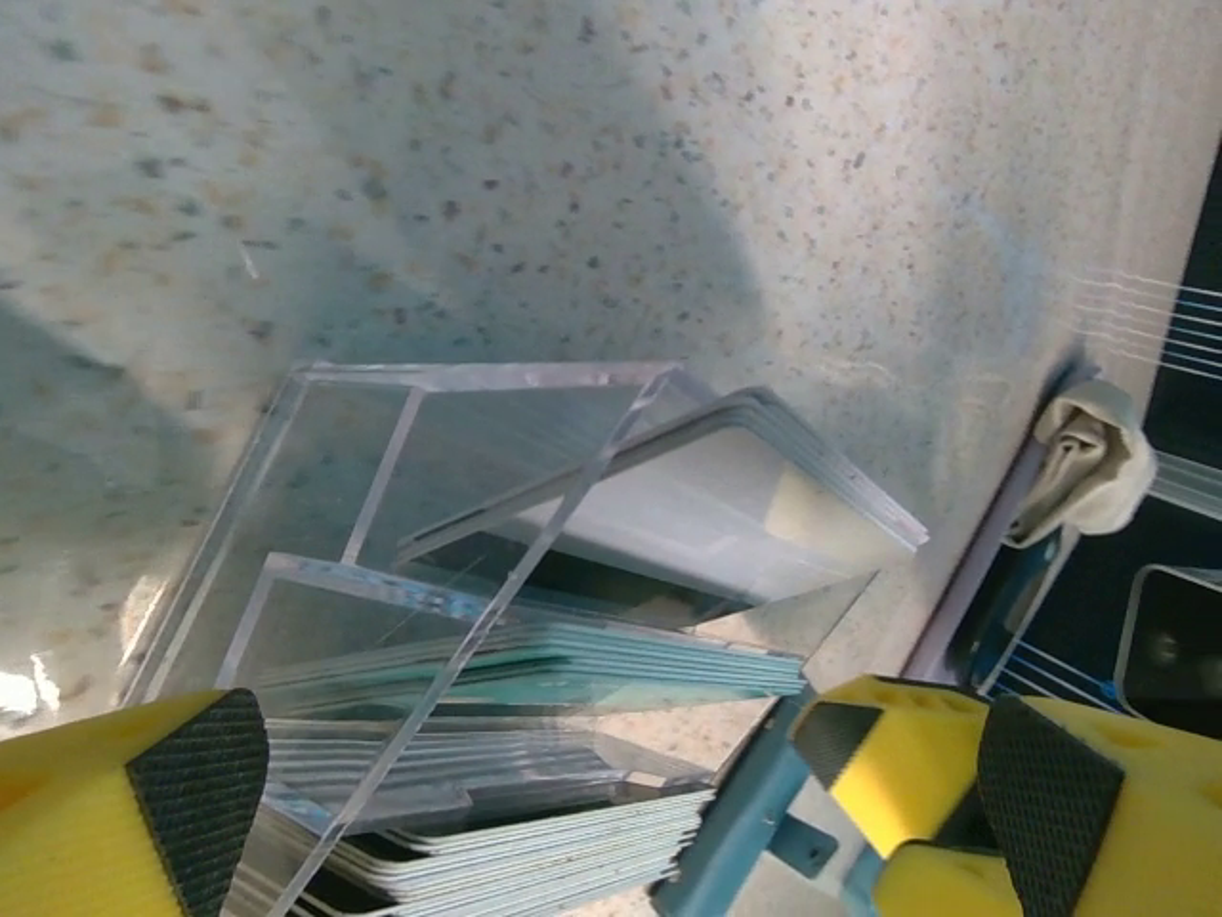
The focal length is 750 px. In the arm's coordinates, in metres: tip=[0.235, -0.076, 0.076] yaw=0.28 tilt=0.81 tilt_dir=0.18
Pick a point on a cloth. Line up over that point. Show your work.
Cloth: at (1096, 472)
Spot straight below the gripper: (375, 530)
Gap right in the image ≈ 0.419 m
Gap up in the image ≈ -0.160 m (measured in the arm's xy plane; from this camera angle, the point appears above the landing spot)
Image right, in the arm's axes = (cos(yaw), sin(yaw)) = (cos(0.28), sin(0.28)) = (0.961, 0.276)
Image up, in the arm's axes = (-sin(yaw), cos(yaw)) = (-0.276, 0.961)
Move = gap right × image right + gap up × image up = 0.419 × (0.961, 0.276) + (-0.160) × (-0.276, 0.961) = (0.447, -0.038) m
Goal = tip + move = (0.235, -0.076) + (0.447, -0.038) = (0.682, -0.114) m
Length of the move = √(0.447² + (-0.038)²) = 0.449 m
Already lined up (within 0.02 m)? 0.449 ≥ 0.02, so no
